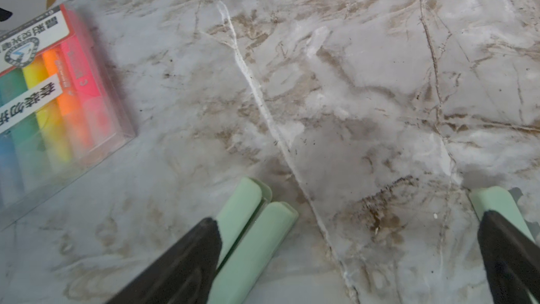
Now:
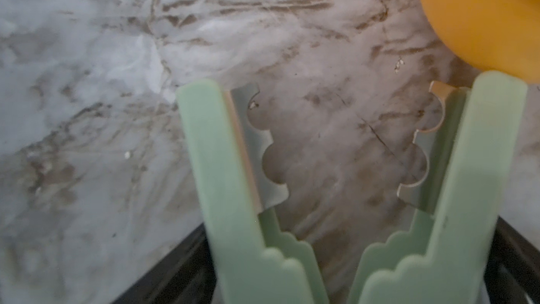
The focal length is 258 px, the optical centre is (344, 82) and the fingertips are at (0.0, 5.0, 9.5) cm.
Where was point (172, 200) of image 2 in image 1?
[469, 253]
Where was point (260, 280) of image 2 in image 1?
out of view
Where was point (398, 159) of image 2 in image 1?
out of view
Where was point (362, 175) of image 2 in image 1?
out of view
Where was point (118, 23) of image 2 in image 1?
[416, 122]
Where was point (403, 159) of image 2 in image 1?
out of view
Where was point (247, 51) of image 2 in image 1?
[506, 156]
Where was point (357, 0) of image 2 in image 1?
out of view
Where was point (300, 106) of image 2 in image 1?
out of view
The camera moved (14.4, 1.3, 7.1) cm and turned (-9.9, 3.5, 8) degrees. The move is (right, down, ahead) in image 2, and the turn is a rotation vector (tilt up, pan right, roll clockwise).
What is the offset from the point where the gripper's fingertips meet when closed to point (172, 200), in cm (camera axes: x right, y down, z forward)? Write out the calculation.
In image 1: (469, 253)
Lens distortion: small
Without the rotation = (469, 253) rotated by (9.9, -3.5, -8) degrees = (458, 176)
Parallax in x = 458 − 172 = 286 px
Pixels from centre = 458 − 344 = 114 px
Depth = (focal length × move right − pixels from centre × move ahead) / parallax = (258 × 14.4 − 114 × 7.1) / 286 = (3715.2 − 809.4) / 286 = 2905.8 / 286 = 10.2 cm
Right of the camera ≈ -6.8 cm
Down from the camera ≈ 4.3 cm
Offset = (right, down, depth) − fingertips = (-6.8, 4.3, 10.2) − (0.0, 5.0, 9.5) = (-6.8, -0.7, 0.7) cm
Would closing now pinch that exact spot? no
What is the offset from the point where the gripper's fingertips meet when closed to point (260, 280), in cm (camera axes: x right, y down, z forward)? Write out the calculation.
In image 1: out of view, so can't triangulate
Estimated depth ≈ 7.0 cm
Right of the camera ≈ -2.3 cm
Down from the camera ≈ 5.0 cm
Offset = (right, down, depth) − fingertips = (-2.3, 5.0, 7.0) − (0.0, 5.0, 9.5) = (-2.3, 0.0, -2.5) cm
Would closing now pinch that exact spot? maybe
